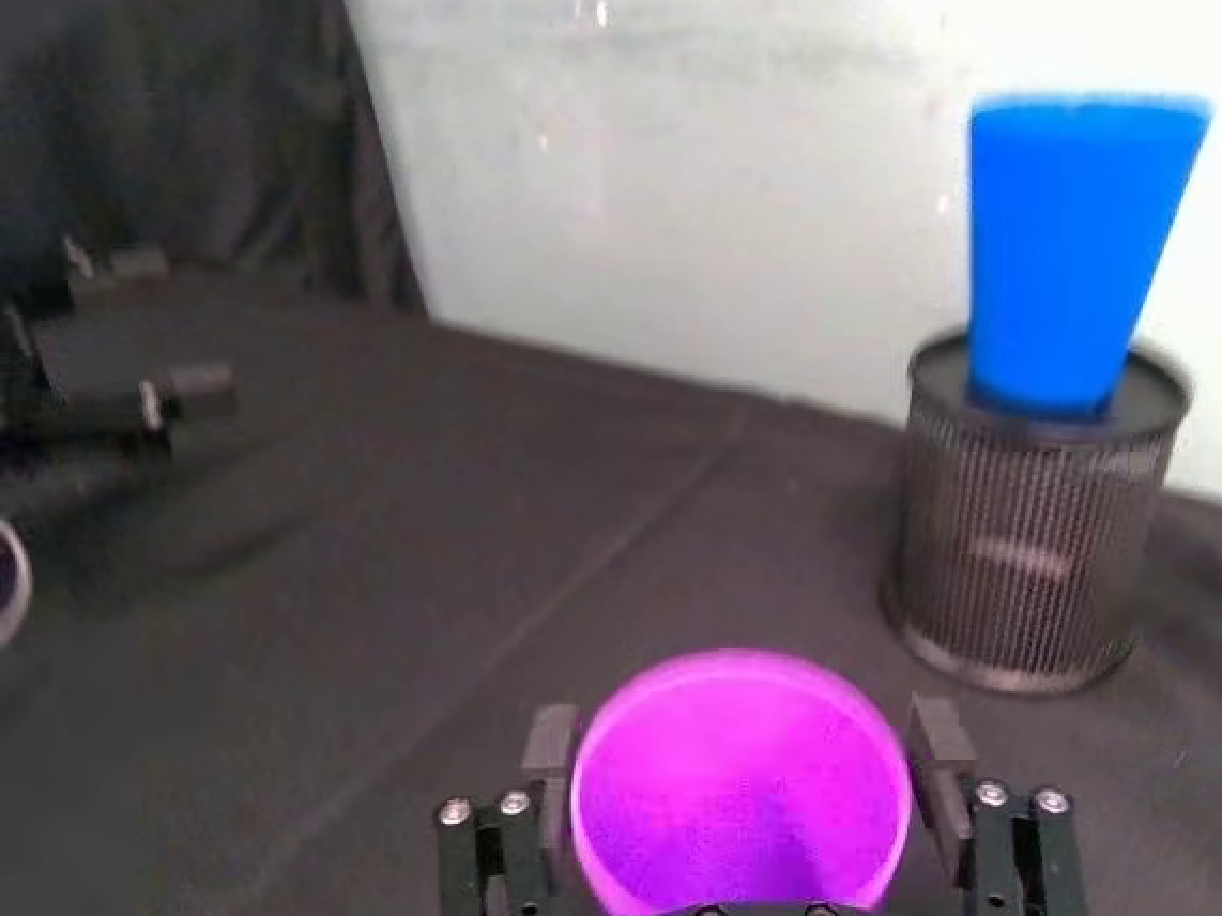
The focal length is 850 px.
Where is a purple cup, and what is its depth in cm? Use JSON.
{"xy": [739, 777], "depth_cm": 16.1}
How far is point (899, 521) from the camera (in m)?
0.299
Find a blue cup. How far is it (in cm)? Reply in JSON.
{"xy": [1077, 178], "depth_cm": 21.5}
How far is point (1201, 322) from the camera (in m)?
0.612
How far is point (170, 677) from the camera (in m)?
0.304
